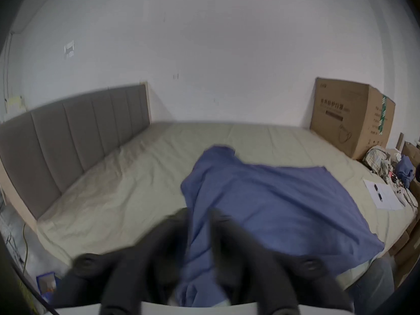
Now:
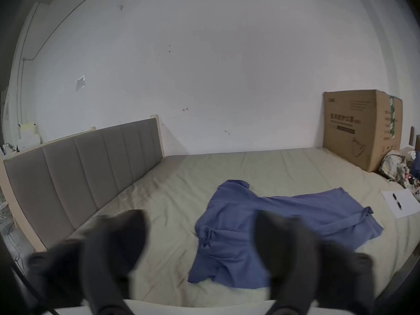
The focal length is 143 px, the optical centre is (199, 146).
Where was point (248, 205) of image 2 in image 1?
[232, 169]
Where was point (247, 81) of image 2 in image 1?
[241, 54]
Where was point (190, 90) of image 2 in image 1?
[182, 57]
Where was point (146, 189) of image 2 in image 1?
[132, 151]
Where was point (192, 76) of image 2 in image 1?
[185, 43]
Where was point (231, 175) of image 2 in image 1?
[217, 141]
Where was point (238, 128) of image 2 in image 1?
[227, 99]
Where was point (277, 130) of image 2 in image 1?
[266, 105]
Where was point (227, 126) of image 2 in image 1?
[217, 95]
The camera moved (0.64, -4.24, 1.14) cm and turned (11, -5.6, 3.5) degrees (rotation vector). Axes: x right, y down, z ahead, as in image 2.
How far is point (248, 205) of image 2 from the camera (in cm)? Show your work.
In image 1: (232, 169)
Lens distortion: too large to triangulate
Estimated depth ≈ 47.7 cm
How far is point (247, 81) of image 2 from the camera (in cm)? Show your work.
In image 1: (241, 54)
Lens distortion: too large to triangulate
Estimated depth ≈ 101.5 cm
